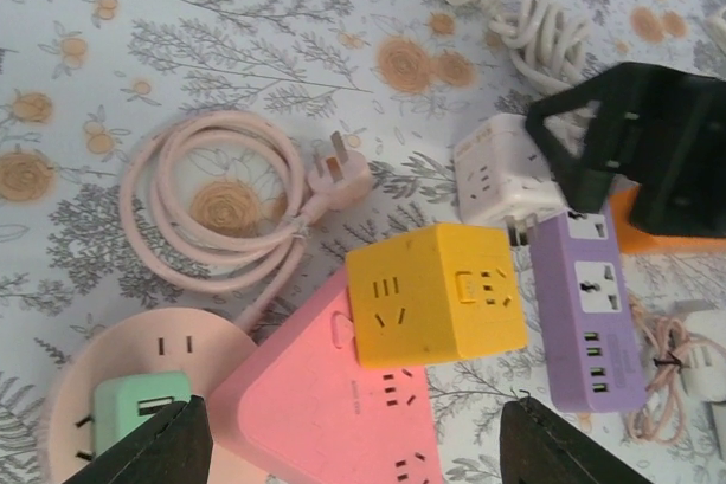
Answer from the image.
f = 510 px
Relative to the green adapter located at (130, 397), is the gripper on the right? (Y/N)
Y

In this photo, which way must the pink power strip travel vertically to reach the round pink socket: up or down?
up

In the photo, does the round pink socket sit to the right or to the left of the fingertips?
left

